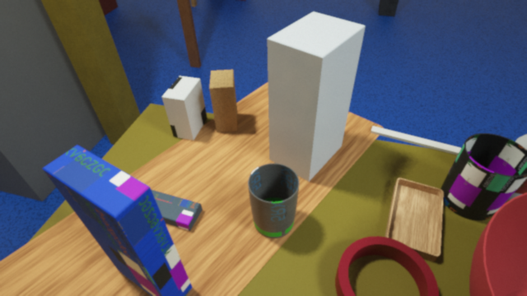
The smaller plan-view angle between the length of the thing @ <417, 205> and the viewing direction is 25 deg.
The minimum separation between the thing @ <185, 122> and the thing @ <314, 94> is 13 centimeters.
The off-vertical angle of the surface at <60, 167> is 90 deg.
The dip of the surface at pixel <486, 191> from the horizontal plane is 89 deg.
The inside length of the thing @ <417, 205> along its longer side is 10 centimeters.
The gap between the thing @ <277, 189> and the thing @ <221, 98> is 15 centimeters.
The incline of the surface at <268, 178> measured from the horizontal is 88 deg.
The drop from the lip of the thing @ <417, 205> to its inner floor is 1 centimeter.
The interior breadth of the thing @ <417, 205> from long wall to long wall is 5 centimeters.
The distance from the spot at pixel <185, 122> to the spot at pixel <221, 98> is 7 centimeters.
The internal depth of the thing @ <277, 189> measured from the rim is 7 centimeters.
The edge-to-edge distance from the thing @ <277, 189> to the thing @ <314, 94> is 5 centimeters.
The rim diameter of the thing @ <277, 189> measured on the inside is 5 centimeters.
